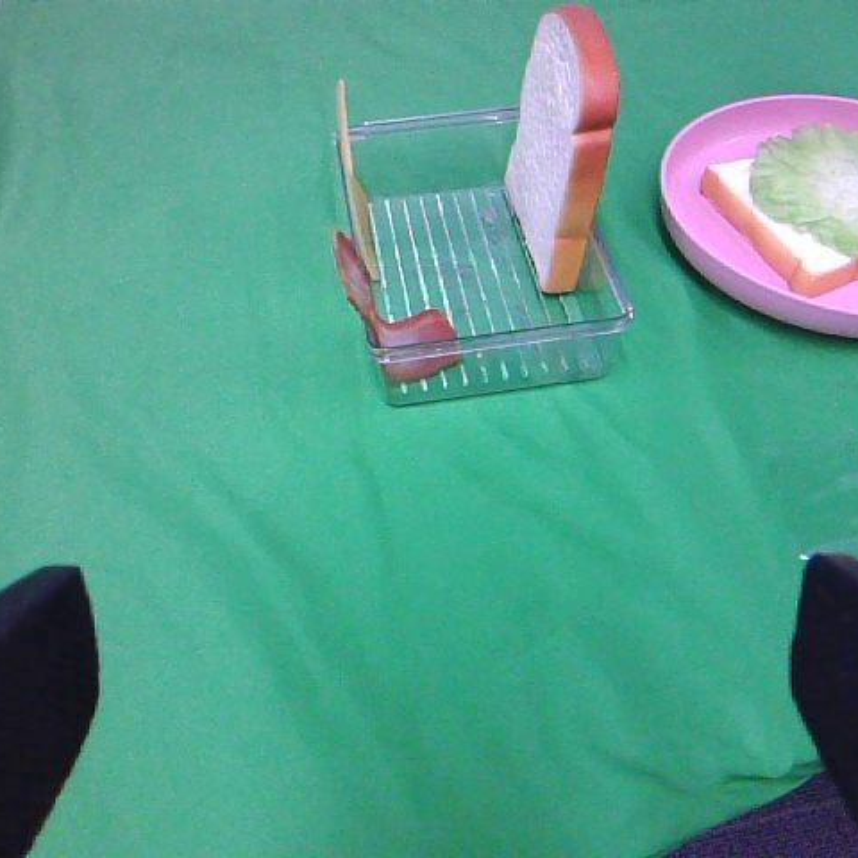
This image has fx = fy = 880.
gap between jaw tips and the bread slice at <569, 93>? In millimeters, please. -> 374
